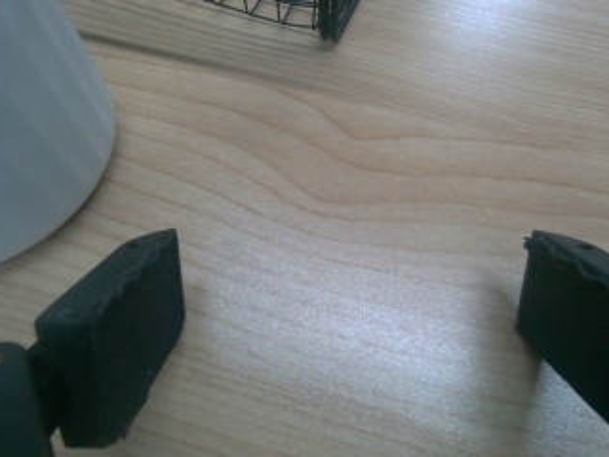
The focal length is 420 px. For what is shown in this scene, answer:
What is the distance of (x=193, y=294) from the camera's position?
0.346 feet

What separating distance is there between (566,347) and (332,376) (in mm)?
48

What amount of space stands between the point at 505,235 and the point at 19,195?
0.398ft

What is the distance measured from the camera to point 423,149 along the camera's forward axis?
0.126 metres

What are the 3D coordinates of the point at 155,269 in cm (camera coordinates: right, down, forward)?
(-2.7, 0.7, 7.5)

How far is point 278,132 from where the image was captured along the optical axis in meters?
0.130

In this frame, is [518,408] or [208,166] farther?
[208,166]

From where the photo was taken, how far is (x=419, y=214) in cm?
11.5

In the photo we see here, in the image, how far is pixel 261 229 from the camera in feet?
0.373

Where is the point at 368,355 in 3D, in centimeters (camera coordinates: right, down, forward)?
(1.5, 3.0, 9.7)

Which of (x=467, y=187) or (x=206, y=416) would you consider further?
(x=467, y=187)

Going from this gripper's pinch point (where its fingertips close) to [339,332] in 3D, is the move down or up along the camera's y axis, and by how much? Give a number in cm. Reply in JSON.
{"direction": "down", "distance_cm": 1.9}

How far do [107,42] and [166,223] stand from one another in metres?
0.083

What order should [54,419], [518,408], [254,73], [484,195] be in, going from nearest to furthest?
[54,419]
[518,408]
[484,195]
[254,73]

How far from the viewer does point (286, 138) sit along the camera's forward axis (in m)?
0.129

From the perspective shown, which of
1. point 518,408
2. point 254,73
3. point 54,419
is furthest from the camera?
point 254,73

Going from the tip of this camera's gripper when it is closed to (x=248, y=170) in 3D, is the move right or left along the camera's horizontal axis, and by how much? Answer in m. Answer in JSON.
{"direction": "left", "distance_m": 0.028}

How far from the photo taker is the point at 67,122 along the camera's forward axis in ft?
0.326

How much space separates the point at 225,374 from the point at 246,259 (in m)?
0.029

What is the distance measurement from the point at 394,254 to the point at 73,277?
3.31 inches

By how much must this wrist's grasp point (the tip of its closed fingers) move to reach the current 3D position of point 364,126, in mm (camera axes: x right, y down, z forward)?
(7, -39, 18)

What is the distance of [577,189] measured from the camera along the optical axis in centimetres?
11.8

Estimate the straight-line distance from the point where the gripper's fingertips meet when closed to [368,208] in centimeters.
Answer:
1.4

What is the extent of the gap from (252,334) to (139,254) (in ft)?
0.120

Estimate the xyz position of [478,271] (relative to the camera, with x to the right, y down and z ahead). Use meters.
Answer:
(0.045, 0.011, 0.107)

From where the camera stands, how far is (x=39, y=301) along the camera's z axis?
10.5cm
